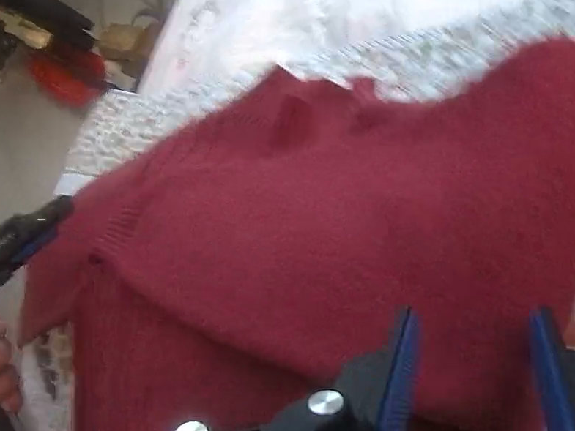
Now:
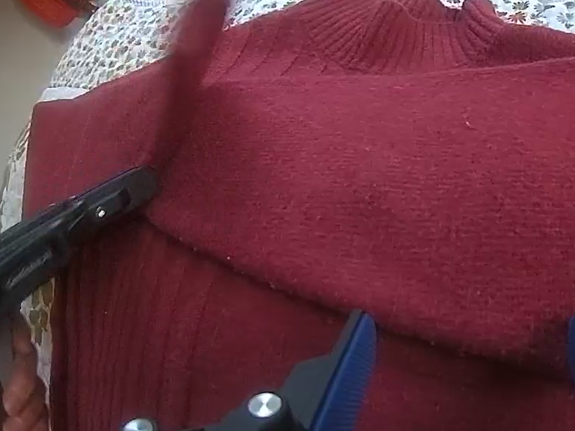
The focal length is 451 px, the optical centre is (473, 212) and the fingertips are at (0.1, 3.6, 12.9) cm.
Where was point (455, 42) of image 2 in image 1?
[339, 119]
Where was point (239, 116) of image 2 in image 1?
[174, 201]
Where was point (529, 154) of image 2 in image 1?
[320, 218]
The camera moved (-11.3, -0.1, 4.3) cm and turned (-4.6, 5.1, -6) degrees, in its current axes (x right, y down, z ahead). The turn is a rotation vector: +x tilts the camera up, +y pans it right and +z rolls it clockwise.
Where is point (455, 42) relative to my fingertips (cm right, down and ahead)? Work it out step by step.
Match in image 1: (339, 119)
Lens distortion: small
Without the rotation = (339, 119) rotated by (4.6, -5.1, 6) degrees = (304, 61)
Disparity in x = 304 - 455 = -151 px
Pixels from centre = 304 - 473 = -169 px
Depth = (focal length × move right - pixels from centre × move ahead) / disparity = (451 × (-11.3) - (-169) × 4.3) / (-151) = (-5096.3 - (-726.7)) / (-151) = -4369.6 / (-151) = 28.9 cm
Right of the camera ≈ -1.2 cm
Down from the camera ≈ -11.5 cm
Offset = (right, down, depth) - fingertips = (-1.2, -11.5, 28.9) - (0.1, 3.6, 12.9) = (-1.3, -15.1, 16.0) cm
Between the fingers? no
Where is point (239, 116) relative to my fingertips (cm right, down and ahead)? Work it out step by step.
Match in image 1: (174, 201)
Lens distortion: too large to triangulate
Estimated depth ≈ 20.4 cm
Right of the camera ≈ -11.9 cm
Down from the camera ≈ -4.9 cm
Offset = (right, down, depth) - fingertips = (-11.9, -4.9, 20.4) - (0.1, 3.6, 12.9) = (-12.0, -8.5, 7.5) cm
Between the fingers? no
